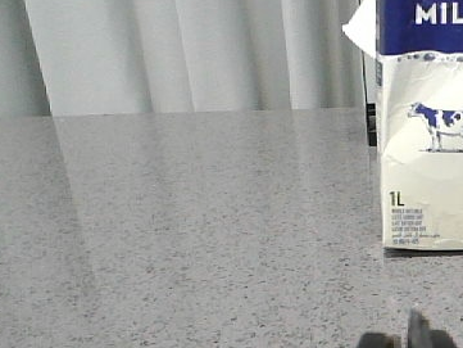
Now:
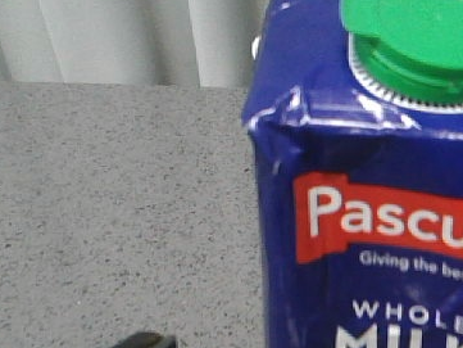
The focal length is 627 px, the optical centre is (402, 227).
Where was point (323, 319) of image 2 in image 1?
out of view
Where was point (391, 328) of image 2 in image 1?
[442, 4]
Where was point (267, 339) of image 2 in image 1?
[383, 17]
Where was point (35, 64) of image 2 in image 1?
[175, 101]
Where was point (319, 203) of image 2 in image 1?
out of view
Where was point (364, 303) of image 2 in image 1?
out of view
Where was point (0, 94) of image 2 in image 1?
[152, 117]
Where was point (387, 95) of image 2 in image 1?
out of view
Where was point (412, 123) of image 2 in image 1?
out of view
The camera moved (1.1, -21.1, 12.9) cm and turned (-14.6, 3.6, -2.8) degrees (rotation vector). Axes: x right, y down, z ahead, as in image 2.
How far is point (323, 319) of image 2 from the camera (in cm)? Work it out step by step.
Same point in image 1: out of view, so can't triangulate
Depth by eye ≈ 14.5 cm
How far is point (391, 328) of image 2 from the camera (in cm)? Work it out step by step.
Same point in image 1: (442, 4)
Lens distortion: small
Without the rotation = (442, 4) rotated by (14.6, -3.6, 2.8) degrees = (422, -196)
Shift in y = -196 - 328 = -524 px
Pixels from centre = -196 - 227 = -423 px
Depth = (focal length * move down - pixels from centre * move ahead) / shift = (627 * (-21.1) - (-423) * 12.9) / (-524) = (-13229.7 - (-5456.7)) / (-524) = -7773 / (-524) = 14.8 cm
